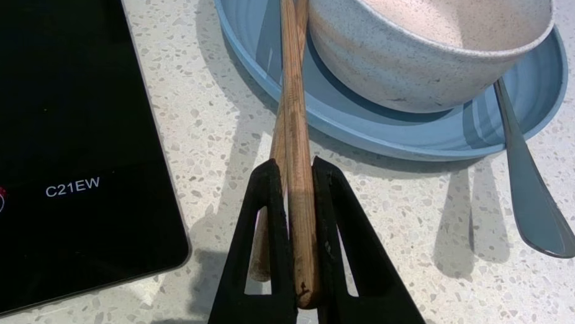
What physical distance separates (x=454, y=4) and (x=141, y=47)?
18.5 cm

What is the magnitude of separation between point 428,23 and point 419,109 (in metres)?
0.079

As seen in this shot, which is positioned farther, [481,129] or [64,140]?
[481,129]

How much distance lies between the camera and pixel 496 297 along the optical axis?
0.184 metres

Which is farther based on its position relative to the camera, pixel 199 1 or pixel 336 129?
pixel 199 1

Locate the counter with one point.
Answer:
(418, 308)

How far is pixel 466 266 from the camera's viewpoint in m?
0.189

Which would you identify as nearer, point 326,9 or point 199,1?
point 326,9

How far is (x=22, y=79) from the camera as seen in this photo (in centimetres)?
18.4

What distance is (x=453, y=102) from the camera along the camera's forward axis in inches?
8.15

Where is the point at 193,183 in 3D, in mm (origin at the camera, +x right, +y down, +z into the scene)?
(-44, 10, 180)

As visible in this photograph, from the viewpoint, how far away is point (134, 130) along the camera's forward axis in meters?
0.181

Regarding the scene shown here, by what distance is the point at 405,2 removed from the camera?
26.3 cm

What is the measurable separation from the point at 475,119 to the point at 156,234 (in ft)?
0.586

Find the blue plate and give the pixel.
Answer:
(355, 125)

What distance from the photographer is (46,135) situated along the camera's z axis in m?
0.170

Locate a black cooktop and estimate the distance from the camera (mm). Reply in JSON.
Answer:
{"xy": [2, 122], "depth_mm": 169}

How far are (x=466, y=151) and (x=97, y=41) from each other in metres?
0.190

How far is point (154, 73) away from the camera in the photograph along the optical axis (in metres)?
0.211

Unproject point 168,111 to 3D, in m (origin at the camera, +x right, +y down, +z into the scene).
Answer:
(-0.060, -0.025, 0.199)
